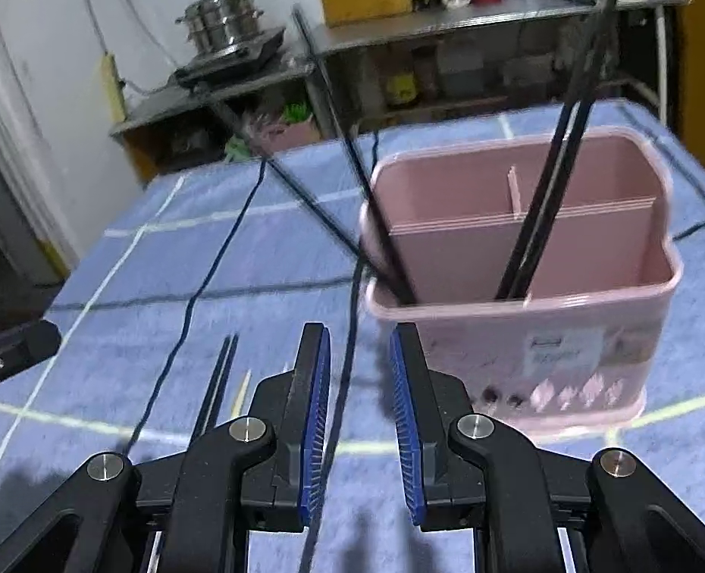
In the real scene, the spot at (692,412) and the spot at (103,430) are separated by 42 cm, point to point.
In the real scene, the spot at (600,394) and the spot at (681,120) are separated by 147 cm, point to point.
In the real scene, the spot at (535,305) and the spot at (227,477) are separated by 15 cm, point to point.
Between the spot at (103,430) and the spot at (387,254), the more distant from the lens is the spot at (103,430).
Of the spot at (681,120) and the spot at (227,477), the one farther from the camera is the spot at (681,120).
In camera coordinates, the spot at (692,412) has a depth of 21 cm.
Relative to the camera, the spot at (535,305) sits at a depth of 19 cm.
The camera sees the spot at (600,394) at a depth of 22 cm.
